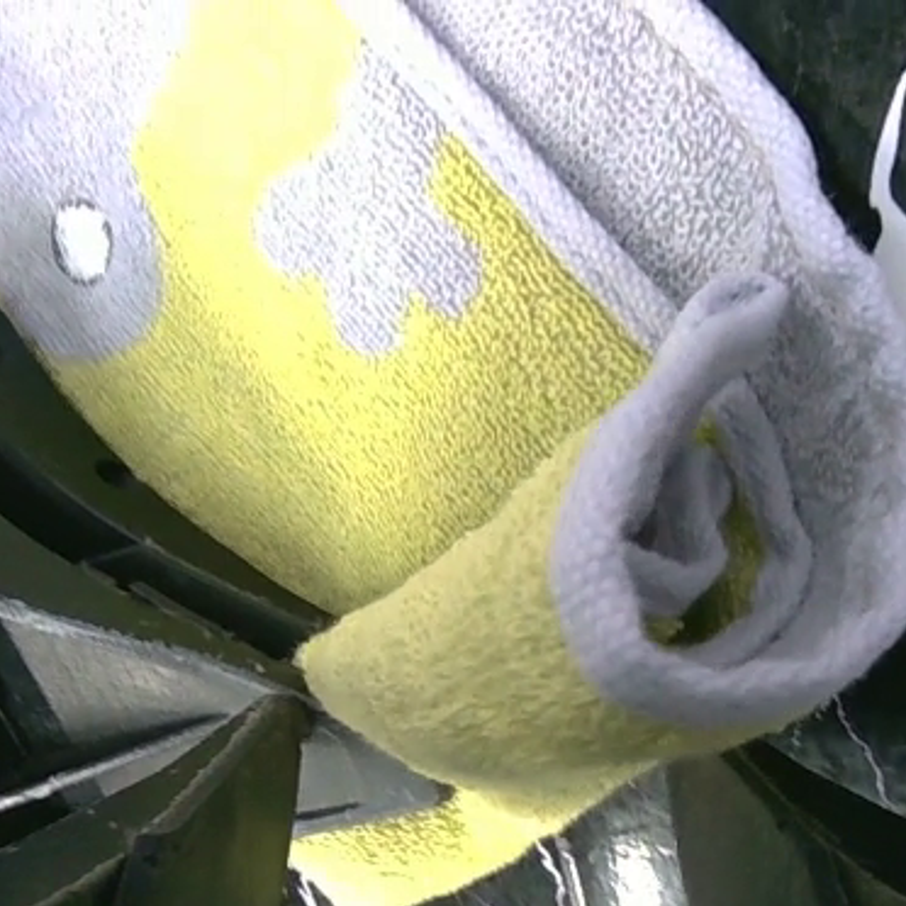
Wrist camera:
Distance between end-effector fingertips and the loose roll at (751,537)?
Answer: About 5.5 cm
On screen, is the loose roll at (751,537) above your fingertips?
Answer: Yes
